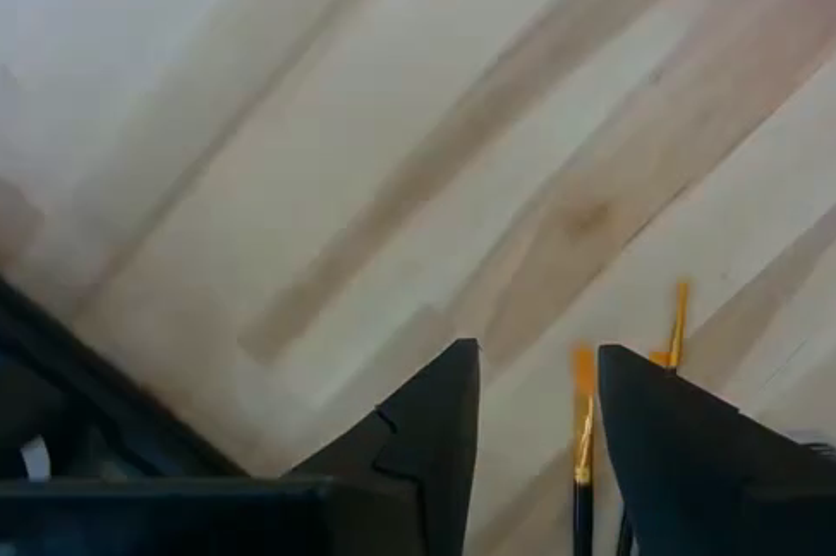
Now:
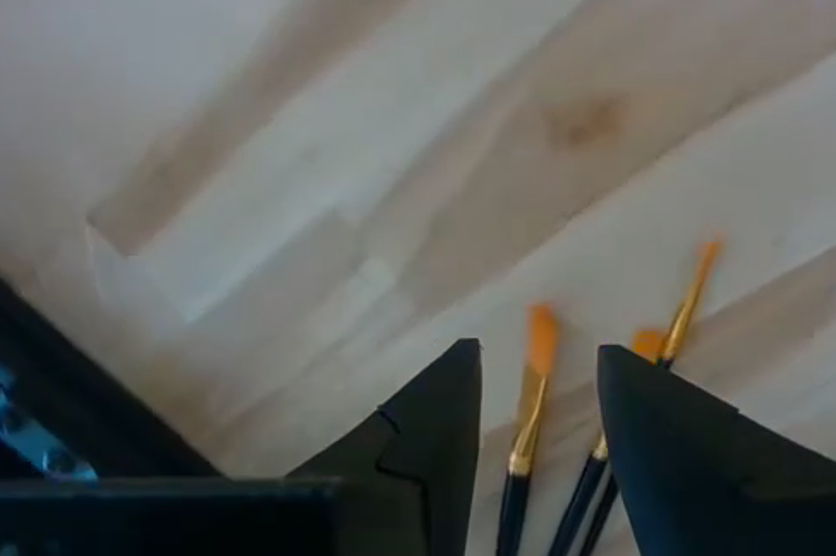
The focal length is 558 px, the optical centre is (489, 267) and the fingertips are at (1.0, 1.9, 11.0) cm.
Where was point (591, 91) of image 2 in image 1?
[590, 199]
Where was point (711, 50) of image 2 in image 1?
[658, 163]
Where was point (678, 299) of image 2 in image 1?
[671, 324]
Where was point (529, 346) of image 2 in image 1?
[576, 377]
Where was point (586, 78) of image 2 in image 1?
[585, 191]
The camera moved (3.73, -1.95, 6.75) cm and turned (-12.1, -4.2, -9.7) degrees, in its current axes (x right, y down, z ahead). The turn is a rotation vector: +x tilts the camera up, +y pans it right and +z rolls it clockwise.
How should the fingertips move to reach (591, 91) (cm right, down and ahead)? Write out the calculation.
Match in image 1: (590, 199)
Lens distortion: small
With the camera's turn undone = (590, 199) rotated by (12.1, 4.2, 9.7) degrees = (660, 96)
Parallax in x = 660 − 591 = 69 px
Pixels from centre = 660 − 489 = 171 px
Depth = (focal length × move right − pixels from centre × move ahead) / parallax = (558 × 3.73 − 171 × 6.75) / 69 = (2081.34 − 1154.25) / 69 = 927.09 / 69 = 13.4 cm
Right of the camera = (x − centre x) × depth / focal length = (591 − 489) × 13.4 / 558 = 2.4 cm
Down from the camera = (y − centre y) × depth / focal length = (91 − 267) × 13.4 / 558 = -4.2 cm
From the fingertips = (right, down, depth) − fingertips = (2.4, -4.2, 13.4) − (1.0, 1.9, 11.0) = (1.4, -6.1, 2.4) cm
Between the fingers? no
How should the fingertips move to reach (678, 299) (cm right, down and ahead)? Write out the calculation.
Match in image 1: (671, 324)
Lens distortion: small
With the camera's turn undone = (671, 324) rotated by (12.1, 4.2, 9.7) degrees = (714, 240)
Parallax in y = 240 − 299 = -59 px
Pixels from centre = 240 − 267 = -27 px
Depth = (focal length × move down − pixels from centre × move ahead) / parallax = (558 × (-1.95) − (-27) × 6.75) / (-59) = (-1088.1 − (-182.25)) / (-59) = -905.85 / (-59) = 15.4 cm
Right of the camera = (x − centre x) × depth / focal length = (678 − 489) × 15.4 / 558 = 5.2 cm
Down from the camera = (y − centre y) × depth / focal length = (299 − 267) × 15.4 / 558 = 0.9 cm
From the fingertips = (right, down, depth) − fingertips = (5.2, 0.9, 15.4) − (1.0, 1.9, 11.0) = (4.2, -1.0, 4.4) cm
Between the fingers? no
